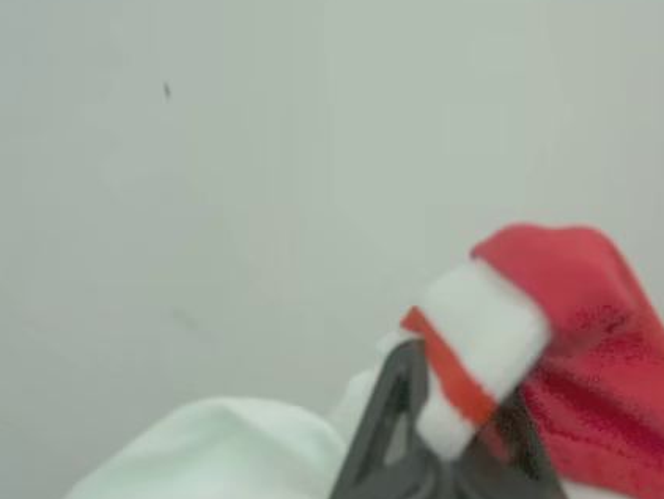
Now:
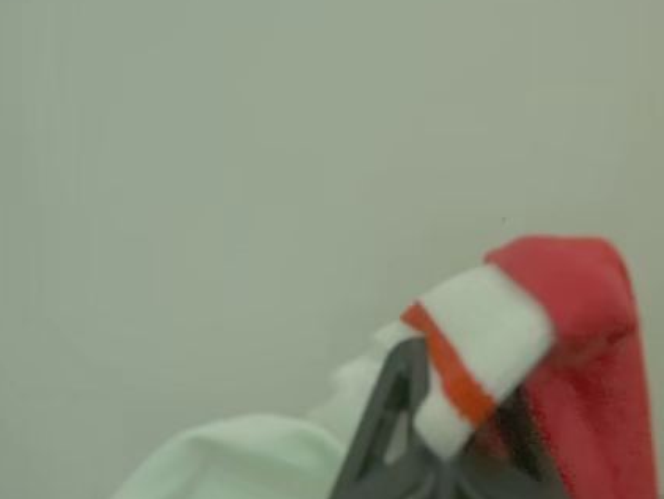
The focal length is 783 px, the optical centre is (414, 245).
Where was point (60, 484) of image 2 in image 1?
[317, 344]
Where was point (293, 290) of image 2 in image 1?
[571, 216]
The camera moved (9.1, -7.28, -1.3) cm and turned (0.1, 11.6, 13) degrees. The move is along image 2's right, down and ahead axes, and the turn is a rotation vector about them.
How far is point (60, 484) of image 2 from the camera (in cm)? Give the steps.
Same point in image 1: (317, 344)
Lens distortion: small
With the camera's turn undone = (317, 344) rotated by (-0.1, -11.6, -13) degrees = (178, 388)
Parallax in x = 178 - 60 = 118 px
Pixels from centre = 178 - 414 = -236 px
Depth = (focal length · move right - pixels from centre · move ahead) / parallax = (783 · 9.1 - (-236) · (-1.3)) / 118 = (7125.3 - 306.8) / 118 = 6818.5 / 118 = 57.8 cm
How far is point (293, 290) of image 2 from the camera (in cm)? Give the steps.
Same point in image 1: (571, 216)
Lens distortion: small
With the camera's turn undone = (571, 216) rotated by (-0.1, -11.6, -13) degrees = (402, 202)
Parallax in x = 402 - 293 = 109 px
Pixels from centre = 402 - 414 = -12 px
Depth = (focal length · move right - pixels from centre · move ahead) / parallax = (783 · 9.1 - (-12) · (-1.3)) / 109 = (7125.3 - 15.6) / 109 = 7109.7 / 109 = 65.2 cm
